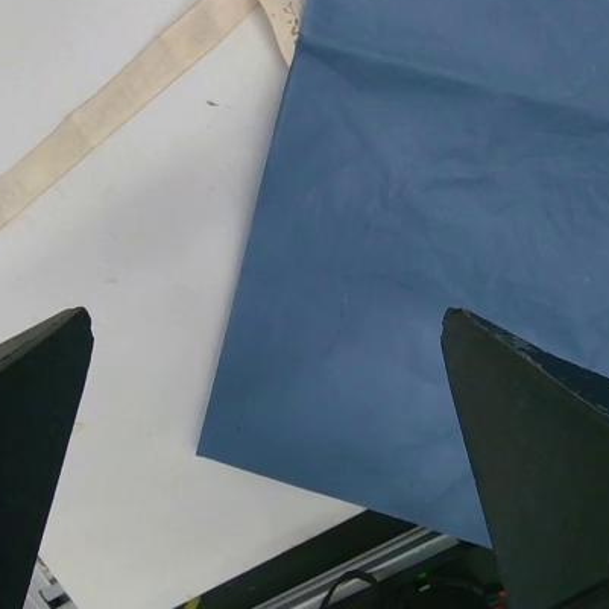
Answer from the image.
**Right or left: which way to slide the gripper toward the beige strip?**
left

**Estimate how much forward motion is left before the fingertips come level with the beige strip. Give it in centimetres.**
approximately 23.3 cm

